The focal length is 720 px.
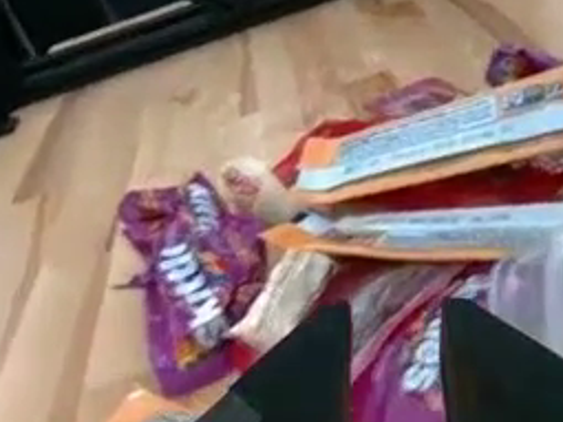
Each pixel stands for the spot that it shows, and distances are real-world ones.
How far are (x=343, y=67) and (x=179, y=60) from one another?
0.634ft

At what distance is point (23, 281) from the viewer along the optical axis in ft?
1.306

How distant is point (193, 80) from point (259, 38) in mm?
75

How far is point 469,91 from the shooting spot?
40.6cm

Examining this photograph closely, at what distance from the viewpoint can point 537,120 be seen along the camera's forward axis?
29.9 centimetres

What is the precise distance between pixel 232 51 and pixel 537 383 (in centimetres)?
56.1

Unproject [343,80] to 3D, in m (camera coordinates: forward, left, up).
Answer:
(0.483, -0.043, 0.088)

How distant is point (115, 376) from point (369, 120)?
191 millimetres

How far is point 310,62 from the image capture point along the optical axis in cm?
53.2

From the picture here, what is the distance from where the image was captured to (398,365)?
0.232 meters

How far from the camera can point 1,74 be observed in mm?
649

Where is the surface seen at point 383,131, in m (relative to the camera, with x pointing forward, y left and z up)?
(0.354, -0.051, 0.040)

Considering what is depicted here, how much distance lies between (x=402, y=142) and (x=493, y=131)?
0.045m

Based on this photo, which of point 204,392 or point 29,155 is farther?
point 29,155

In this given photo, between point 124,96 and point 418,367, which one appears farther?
point 124,96

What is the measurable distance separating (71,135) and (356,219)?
320 mm

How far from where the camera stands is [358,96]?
0.454m

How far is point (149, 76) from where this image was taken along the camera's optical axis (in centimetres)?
62.5

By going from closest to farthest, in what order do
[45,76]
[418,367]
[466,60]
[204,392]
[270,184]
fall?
1. [418,367]
2. [204,392]
3. [270,184]
4. [466,60]
5. [45,76]

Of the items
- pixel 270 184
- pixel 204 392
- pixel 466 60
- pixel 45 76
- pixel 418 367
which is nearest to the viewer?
pixel 418 367

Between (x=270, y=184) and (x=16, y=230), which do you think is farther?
(x=16, y=230)

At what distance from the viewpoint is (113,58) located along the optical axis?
0.657 metres

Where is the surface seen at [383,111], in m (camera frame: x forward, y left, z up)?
(0.402, -0.058, 0.056)
